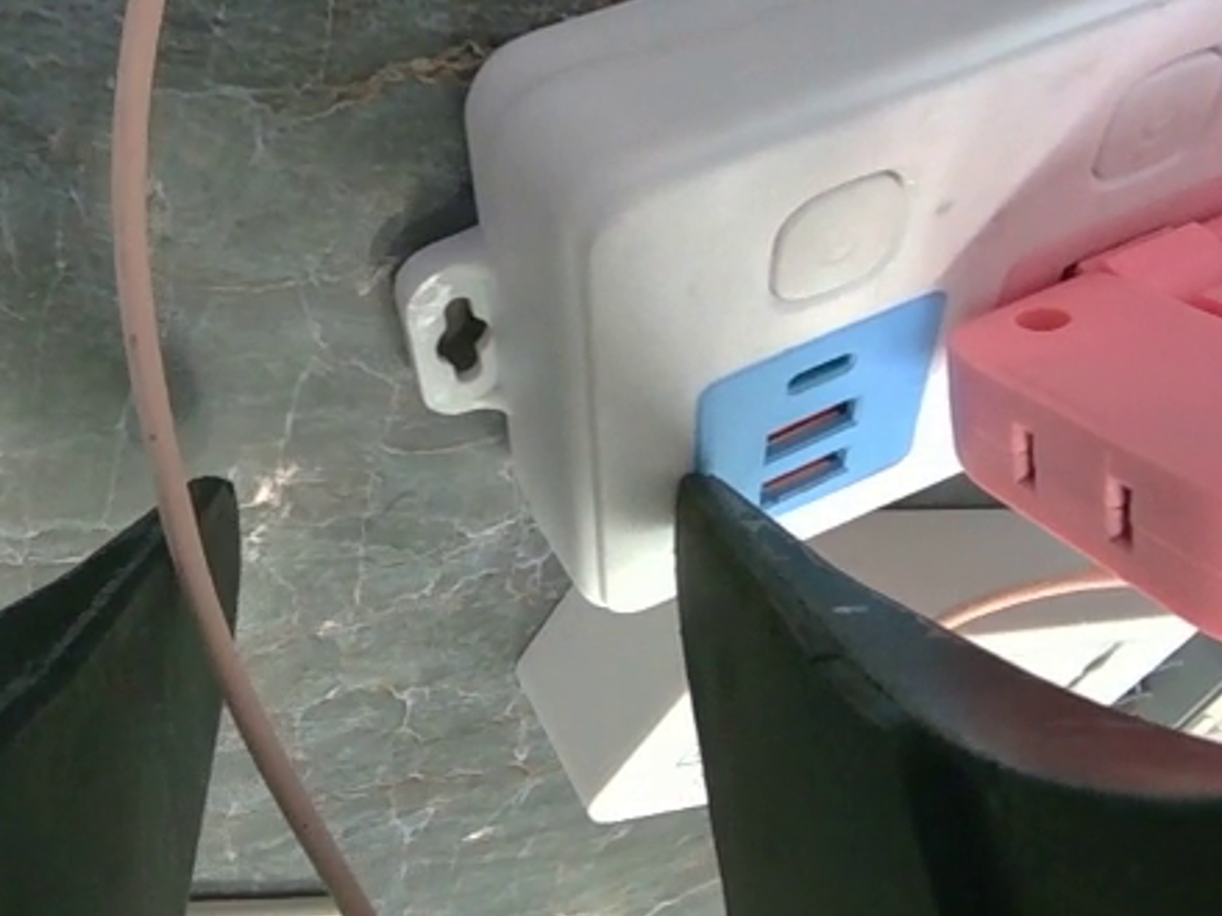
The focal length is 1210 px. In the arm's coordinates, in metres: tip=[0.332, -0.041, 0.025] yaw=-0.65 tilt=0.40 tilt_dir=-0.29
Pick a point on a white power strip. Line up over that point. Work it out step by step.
White power strip: at (819, 148)
Spot straight below the gripper: (400, 398)
Offset right in the image: about 0.033 m
Offset up in the image: about 0.053 m
Image right, in the arm's axes = (cos(yaw), sin(yaw)) = (cos(-0.65), sin(-0.65)) = (0.796, -0.605)
Image up, in the arm's axes = (-sin(yaw), cos(yaw)) = (0.605, 0.796)
Move = offset right * image right + offset up * image up = 0.033 * (0.796, -0.605) + 0.053 * (0.605, 0.796) = (0.058, 0.022) m
New position = tip + move = (0.332, -0.041) + (0.058, 0.022) = (0.390, -0.019) m
Distance to move = sqrt(0.058^2 + 0.022^2) = 0.062 m
Already lined up (within 0.02 m)? 0.062 >= 0.02, so no
